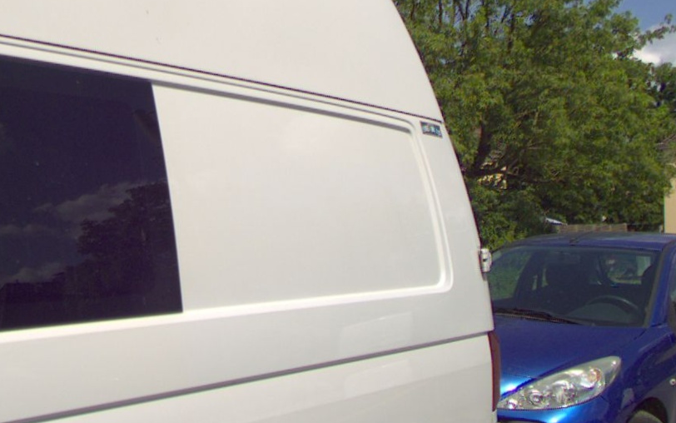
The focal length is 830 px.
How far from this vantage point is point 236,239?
2.05 m

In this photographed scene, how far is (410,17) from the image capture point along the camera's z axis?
3268 mm

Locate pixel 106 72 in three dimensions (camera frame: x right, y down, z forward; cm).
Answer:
(-57, -33, 199)

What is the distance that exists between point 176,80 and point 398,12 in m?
1.36

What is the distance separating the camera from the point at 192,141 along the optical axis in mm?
2034

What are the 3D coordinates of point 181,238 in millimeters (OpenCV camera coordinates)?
(-375, 63, 1943)

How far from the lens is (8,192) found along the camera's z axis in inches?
63.8

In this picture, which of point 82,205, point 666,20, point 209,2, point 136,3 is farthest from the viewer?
point 666,20

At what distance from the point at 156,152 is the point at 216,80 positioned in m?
0.27

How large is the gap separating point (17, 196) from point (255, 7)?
3.54 feet

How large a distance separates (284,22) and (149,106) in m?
0.69

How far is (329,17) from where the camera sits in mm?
2784

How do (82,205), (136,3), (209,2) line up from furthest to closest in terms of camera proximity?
1. (209,2)
2. (136,3)
3. (82,205)

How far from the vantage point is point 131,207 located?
1.93 m

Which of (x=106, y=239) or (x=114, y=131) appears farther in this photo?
(x=114, y=131)

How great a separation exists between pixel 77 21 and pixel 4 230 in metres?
0.61

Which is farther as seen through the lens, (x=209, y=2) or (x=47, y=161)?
(x=209, y=2)

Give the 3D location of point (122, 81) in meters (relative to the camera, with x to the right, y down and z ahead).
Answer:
(-0.54, -0.32, 2.02)

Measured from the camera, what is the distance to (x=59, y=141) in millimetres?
1868

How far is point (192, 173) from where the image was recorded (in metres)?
2.00

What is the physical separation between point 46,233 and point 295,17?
1.26 metres

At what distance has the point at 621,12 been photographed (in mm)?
24689

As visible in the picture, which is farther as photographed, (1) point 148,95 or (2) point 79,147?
(1) point 148,95
